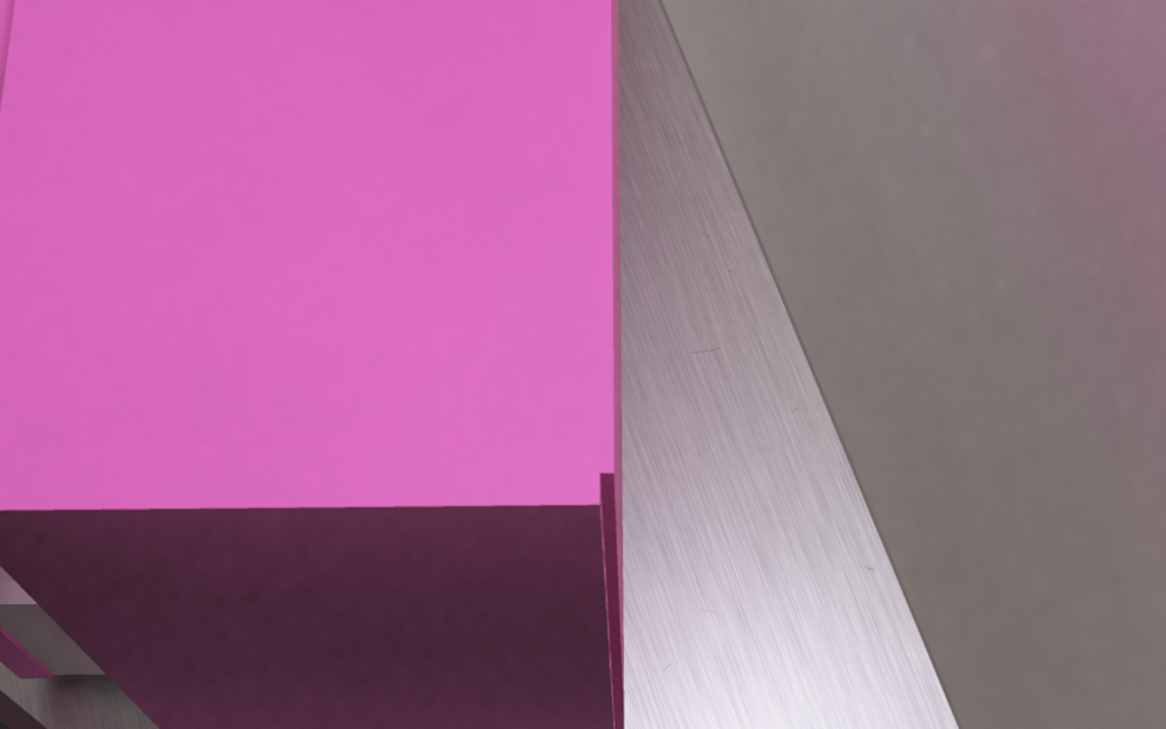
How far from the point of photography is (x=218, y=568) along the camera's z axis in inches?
21.33

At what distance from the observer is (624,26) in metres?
0.877

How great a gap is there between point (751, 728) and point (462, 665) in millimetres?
162

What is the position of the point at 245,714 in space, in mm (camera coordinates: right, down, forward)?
(-117, 121, 697)

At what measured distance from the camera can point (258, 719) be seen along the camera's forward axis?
27.71 inches

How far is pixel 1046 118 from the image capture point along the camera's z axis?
878 mm

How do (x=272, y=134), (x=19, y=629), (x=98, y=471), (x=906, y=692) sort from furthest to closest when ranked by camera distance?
(x=906, y=692) > (x=19, y=629) > (x=272, y=134) > (x=98, y=471)

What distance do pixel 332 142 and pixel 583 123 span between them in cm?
6.7

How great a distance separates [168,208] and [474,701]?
0.226 meters

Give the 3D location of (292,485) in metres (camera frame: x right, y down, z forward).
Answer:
(-0.072, 0.030, 0.498)

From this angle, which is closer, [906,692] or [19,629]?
[19,629]

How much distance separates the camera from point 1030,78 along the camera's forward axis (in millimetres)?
881

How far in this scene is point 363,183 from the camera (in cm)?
53.1

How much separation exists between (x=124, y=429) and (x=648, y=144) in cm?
39.2

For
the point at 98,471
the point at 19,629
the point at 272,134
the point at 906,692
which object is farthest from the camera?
the point at 906,692

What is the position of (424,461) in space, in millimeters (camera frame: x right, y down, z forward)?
(-39, 24, 500)

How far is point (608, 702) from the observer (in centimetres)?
68.1

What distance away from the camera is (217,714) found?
0.697 metres

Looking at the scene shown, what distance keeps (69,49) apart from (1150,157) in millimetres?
428

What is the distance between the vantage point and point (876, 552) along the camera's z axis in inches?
30.75

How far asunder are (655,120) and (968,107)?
194mm

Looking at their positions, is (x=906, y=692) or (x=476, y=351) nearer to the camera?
(x=476, y=351)

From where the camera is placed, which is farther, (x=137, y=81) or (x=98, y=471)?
(x=137, y=81)
